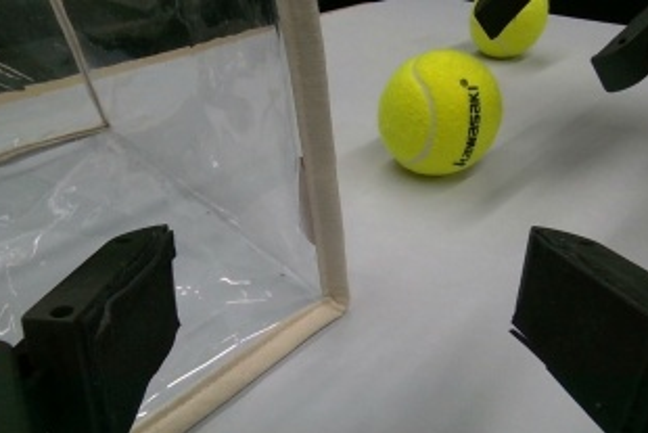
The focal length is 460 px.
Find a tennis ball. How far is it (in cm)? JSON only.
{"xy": [440, 111], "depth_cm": 22.8}
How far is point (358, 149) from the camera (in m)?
0.294
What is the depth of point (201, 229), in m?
0.232
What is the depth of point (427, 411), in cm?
15.2
